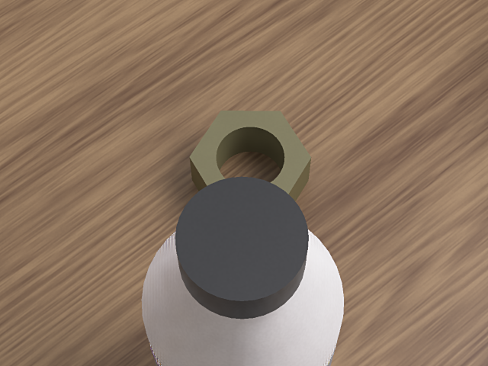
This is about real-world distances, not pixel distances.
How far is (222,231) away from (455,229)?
0.177 m

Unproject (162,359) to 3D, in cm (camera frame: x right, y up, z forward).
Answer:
(-2.1, -4.5, 26.6)

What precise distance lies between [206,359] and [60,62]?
20.0cm

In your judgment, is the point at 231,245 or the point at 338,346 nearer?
the point at 231,245

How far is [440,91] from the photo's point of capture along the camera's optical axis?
414 millimetres

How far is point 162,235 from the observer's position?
1.274 ft

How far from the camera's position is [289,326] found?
250mm

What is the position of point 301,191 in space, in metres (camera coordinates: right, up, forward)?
(0.022, -0.003, 0.395)

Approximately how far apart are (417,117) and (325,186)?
0.156 feet

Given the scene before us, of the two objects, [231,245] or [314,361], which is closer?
[231,245]

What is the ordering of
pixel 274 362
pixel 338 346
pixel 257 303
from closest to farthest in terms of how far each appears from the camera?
pixel 257 303 < pixel 274 362 < pixel 338 346

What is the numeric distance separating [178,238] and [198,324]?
2.7cm

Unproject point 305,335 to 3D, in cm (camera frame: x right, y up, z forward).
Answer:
(1.5, -3.7, 25.6)

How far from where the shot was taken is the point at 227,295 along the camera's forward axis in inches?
8.96

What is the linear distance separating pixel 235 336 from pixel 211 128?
14.9 centimetres

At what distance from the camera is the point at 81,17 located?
429 millimetres

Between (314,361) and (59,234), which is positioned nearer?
(314,361)

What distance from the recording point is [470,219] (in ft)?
1.282

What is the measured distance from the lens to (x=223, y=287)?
0.228 metres

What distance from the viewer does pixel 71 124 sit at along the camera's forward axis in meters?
0.408

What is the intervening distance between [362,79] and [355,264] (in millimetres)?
79

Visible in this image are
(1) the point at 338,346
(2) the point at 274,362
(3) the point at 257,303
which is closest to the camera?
(3) the point at 257,303

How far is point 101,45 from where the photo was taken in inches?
16.67
